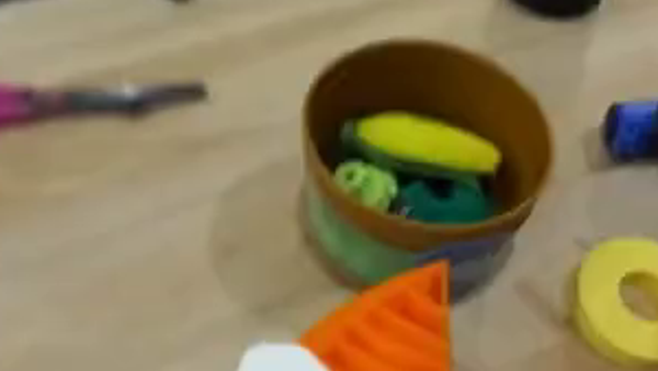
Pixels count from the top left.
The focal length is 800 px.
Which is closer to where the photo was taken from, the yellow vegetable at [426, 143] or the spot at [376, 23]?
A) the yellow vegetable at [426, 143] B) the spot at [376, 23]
A) the yellow vegetable at [426, 143]

